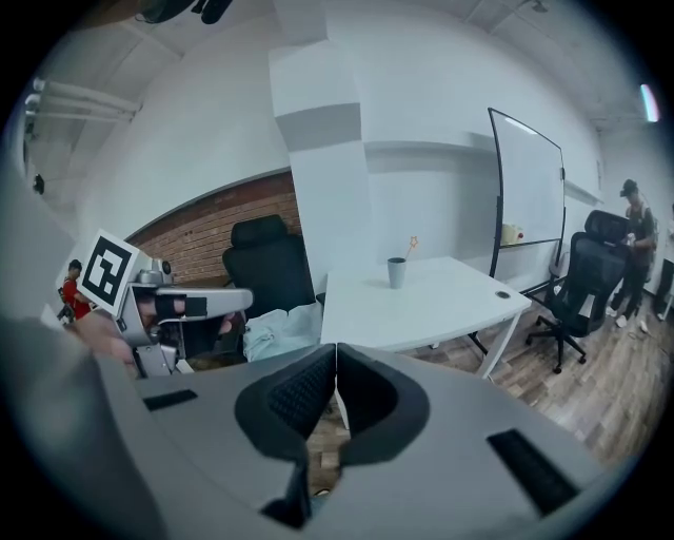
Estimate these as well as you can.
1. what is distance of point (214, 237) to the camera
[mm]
1103 mm
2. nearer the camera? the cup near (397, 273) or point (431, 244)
the cup near (397, 273)
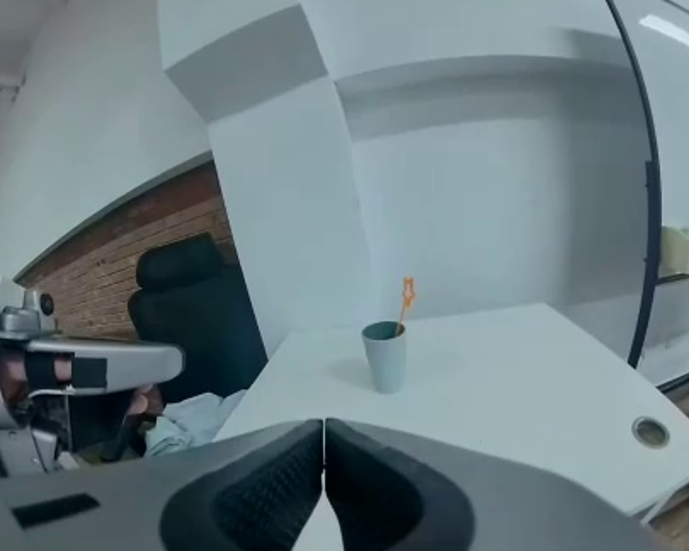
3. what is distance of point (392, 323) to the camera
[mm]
474 mm
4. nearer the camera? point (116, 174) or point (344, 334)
point (344, 334)
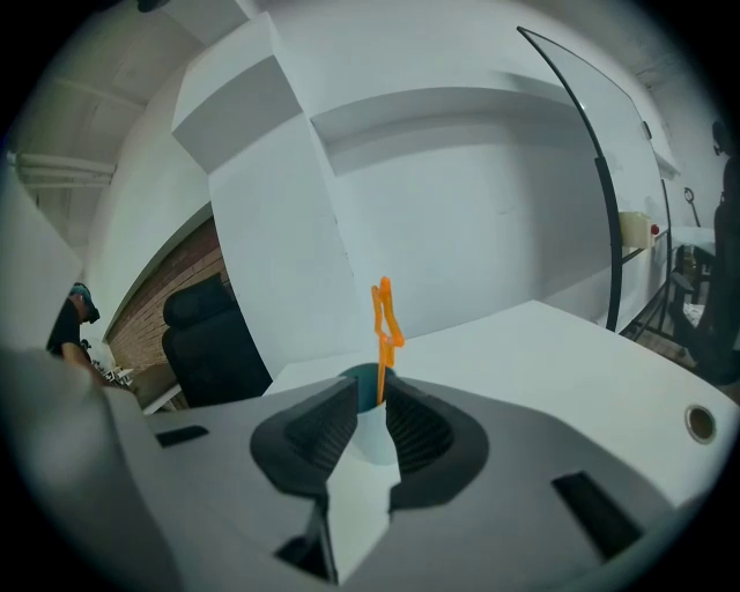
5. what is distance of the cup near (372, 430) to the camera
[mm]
143 mm
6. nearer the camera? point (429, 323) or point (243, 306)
point (243, 306)
